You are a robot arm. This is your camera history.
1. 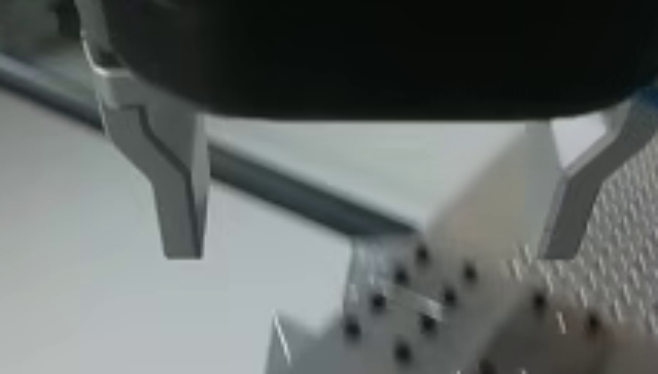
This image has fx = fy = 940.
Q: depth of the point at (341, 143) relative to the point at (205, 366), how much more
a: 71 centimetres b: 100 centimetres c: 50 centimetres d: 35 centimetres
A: c
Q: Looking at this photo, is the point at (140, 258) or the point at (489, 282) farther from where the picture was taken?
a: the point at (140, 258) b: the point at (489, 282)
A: a
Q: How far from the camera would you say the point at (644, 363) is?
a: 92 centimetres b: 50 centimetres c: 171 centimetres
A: b
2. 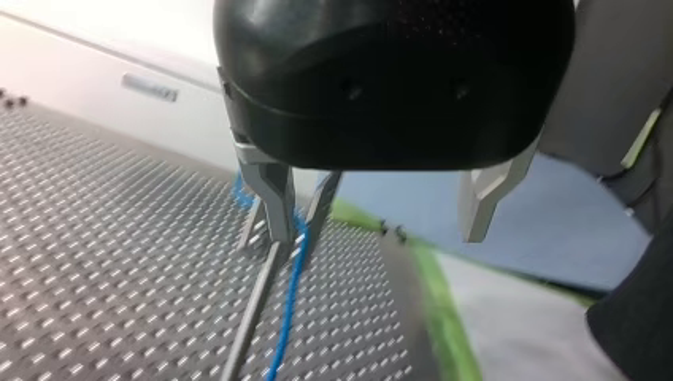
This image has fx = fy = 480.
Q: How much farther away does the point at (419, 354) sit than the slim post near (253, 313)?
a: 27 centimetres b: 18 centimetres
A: b
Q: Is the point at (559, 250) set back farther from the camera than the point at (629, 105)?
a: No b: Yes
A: a
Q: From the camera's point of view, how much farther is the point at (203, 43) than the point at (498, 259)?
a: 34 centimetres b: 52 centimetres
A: b
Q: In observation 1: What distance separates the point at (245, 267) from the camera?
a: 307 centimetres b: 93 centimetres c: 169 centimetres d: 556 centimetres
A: c
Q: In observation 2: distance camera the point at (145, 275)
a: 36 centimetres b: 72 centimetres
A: a
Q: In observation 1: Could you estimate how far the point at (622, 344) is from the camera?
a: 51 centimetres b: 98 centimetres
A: a
